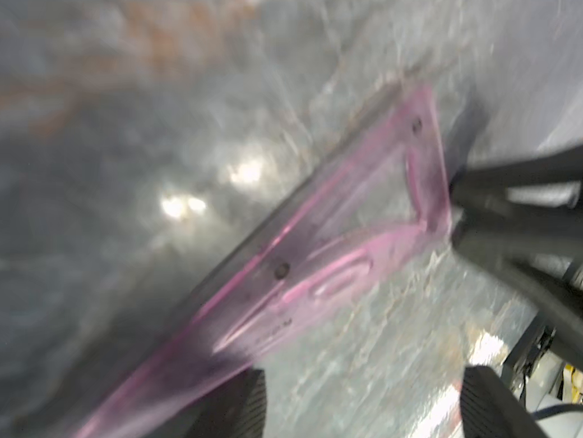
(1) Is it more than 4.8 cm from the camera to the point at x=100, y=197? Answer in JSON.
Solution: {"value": true}
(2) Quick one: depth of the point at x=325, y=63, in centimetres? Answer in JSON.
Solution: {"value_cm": 7.7}
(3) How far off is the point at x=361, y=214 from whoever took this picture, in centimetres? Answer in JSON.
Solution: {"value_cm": 10.5}
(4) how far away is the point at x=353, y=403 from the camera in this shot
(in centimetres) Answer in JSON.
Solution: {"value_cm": 15.0}
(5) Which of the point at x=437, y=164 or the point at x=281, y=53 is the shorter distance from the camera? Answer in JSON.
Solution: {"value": "point at x=281, y=53"}
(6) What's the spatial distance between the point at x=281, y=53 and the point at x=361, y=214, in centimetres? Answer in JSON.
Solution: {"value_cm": 5.0}
